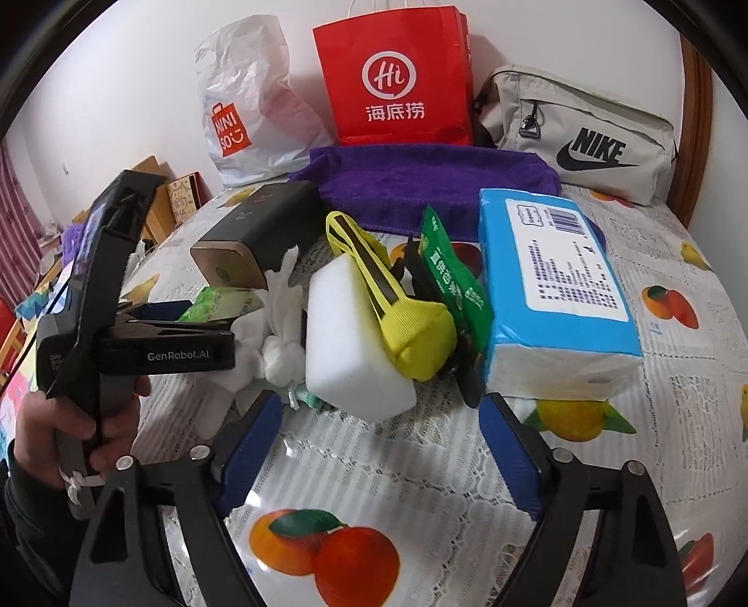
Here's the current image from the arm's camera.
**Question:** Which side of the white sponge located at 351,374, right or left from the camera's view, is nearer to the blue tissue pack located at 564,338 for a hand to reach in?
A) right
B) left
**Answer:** A

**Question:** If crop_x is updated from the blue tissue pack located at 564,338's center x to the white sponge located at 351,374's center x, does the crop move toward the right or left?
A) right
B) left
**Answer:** B

